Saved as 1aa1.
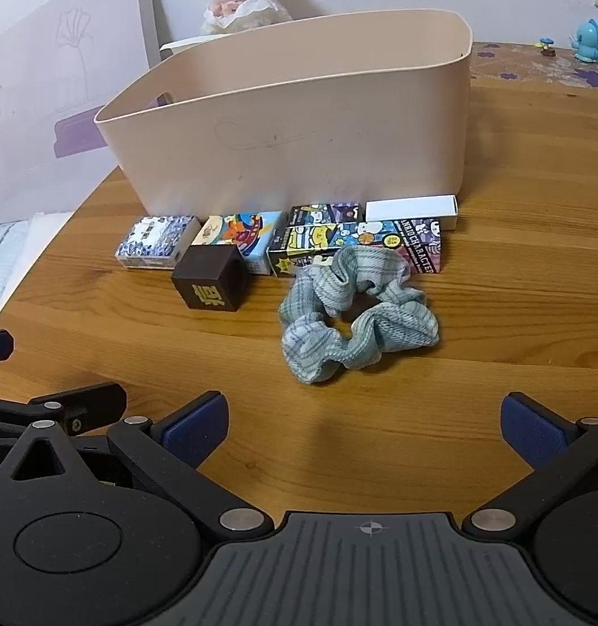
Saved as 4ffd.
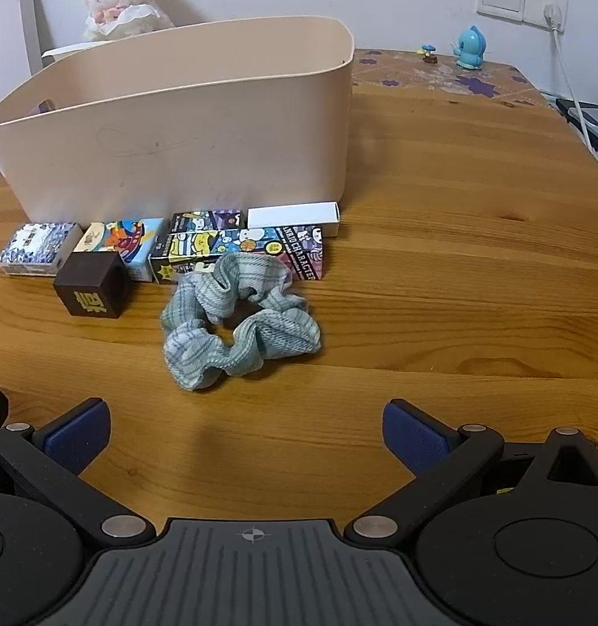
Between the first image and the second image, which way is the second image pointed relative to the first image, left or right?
Right
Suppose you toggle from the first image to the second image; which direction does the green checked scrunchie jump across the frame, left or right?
Left
